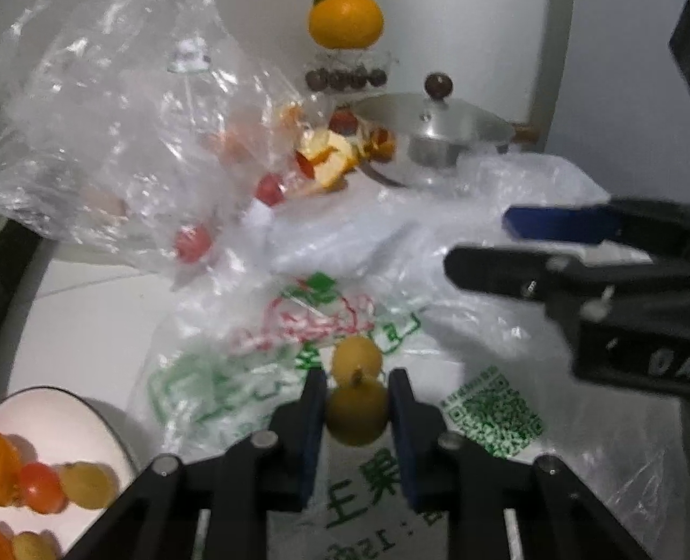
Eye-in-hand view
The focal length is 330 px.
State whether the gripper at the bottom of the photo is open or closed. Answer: Closed around a small fruit
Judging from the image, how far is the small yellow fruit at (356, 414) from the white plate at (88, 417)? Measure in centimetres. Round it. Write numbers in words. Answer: Thirteen centimetres
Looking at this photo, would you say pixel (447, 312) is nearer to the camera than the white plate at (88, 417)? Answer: No
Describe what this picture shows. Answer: A black gripper holds a small round yellowish-brown fruit above a printed plastic bag, with a plate of small fruits at the left and a lidded metal pot, clear plastic and an orange fruit behind.
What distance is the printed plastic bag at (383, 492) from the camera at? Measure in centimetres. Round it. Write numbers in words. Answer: Twelve centimetres
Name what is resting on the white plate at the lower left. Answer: Small red, orange and yellowish-brown fruits
